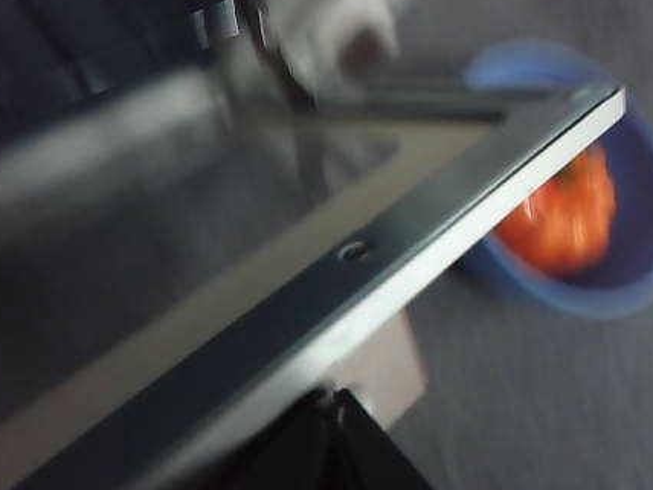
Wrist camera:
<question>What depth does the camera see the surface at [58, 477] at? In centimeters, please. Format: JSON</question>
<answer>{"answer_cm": 9.2}</answer>
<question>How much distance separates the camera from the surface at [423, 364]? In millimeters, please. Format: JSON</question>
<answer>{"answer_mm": 314}</answer>
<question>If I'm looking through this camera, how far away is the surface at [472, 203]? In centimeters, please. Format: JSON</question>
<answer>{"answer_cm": 12.6}</answer>
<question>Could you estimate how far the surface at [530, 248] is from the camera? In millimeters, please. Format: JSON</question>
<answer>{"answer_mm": 317}</answer>
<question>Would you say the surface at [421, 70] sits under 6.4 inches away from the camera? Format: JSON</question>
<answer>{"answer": false}</answer>
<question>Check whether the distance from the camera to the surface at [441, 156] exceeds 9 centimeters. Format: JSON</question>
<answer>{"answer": true}</answer>
